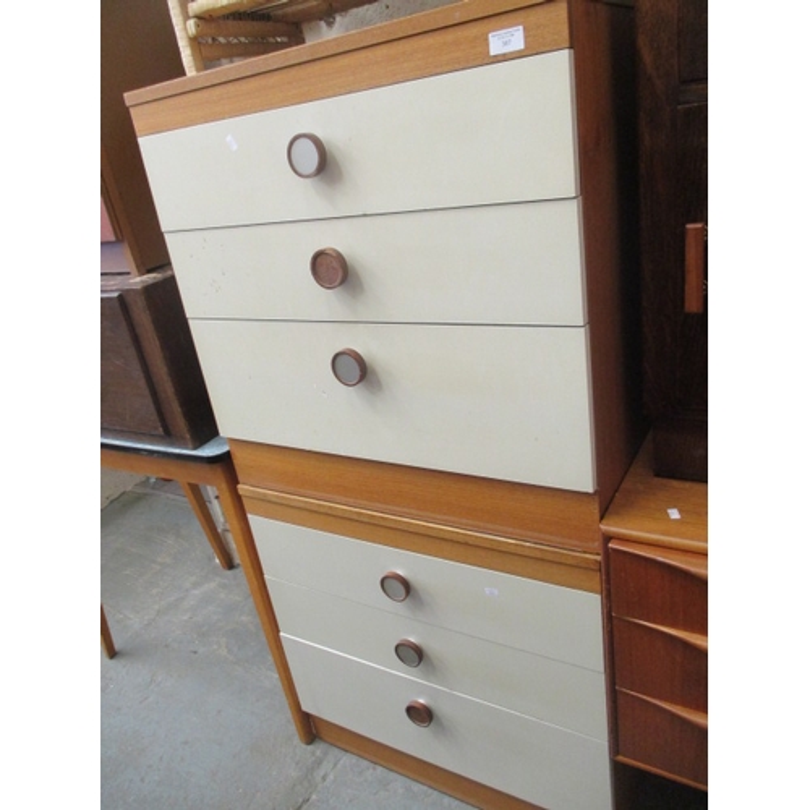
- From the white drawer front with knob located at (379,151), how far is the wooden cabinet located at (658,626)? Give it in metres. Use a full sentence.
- Measured in 3D, the distance from the white drawer front with knob located at (379,151) to the wooden cabinet located at (658,626) is 1.01 m.
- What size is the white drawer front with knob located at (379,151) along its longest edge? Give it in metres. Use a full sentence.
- The physical length of the white drawer front with knob located at (379,151) comes to roughly 0.72 m.
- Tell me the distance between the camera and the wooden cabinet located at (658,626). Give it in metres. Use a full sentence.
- The range from the camera to the wooden cabinet located at (658,626) is 1.86 m.
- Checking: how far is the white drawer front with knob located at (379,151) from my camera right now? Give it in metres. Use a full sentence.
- From where the picture was taken, the white drawer front with knob located at (379,151) is about 1.71 m away.
